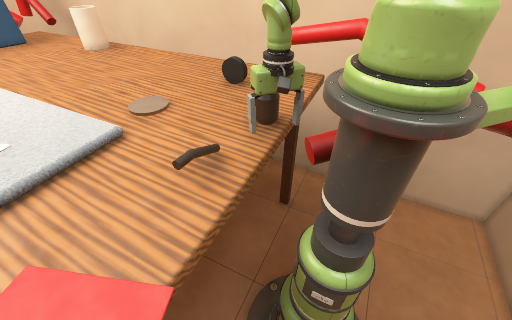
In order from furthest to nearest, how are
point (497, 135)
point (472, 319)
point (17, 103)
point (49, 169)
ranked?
1. point (497, 135)
2. point (472, 319)
3. point (17, 103)
4. point (49, 169)

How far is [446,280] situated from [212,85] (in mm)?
1260

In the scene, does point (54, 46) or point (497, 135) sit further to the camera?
point (54, 46)

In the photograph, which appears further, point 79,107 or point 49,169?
point 79,107

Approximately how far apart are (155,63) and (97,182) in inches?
29.63

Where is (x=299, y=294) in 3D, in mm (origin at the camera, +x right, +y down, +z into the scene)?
(102, 316, 563)

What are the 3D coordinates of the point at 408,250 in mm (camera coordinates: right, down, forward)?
(723, 429, 1137)

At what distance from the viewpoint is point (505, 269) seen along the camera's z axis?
1018mm

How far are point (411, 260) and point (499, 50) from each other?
0.904 metres

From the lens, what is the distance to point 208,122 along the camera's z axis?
2.146 ft

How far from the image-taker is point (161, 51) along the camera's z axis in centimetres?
119.7

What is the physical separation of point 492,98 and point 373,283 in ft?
3.133

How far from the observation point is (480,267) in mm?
1072

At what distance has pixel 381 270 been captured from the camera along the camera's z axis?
106.3 cm

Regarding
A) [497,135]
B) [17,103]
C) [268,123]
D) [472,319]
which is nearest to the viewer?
[268,123]

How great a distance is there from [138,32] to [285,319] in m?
1.762

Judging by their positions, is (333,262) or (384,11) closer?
(384,11)

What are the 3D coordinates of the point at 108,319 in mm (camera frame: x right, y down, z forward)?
(-176, 191, 287)

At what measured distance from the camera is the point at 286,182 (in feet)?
4.097

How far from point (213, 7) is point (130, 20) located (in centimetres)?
65.2

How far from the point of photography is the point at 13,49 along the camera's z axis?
4.056ft

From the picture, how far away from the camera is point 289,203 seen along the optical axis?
136.4 cm

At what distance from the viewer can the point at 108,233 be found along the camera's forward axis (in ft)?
1.259
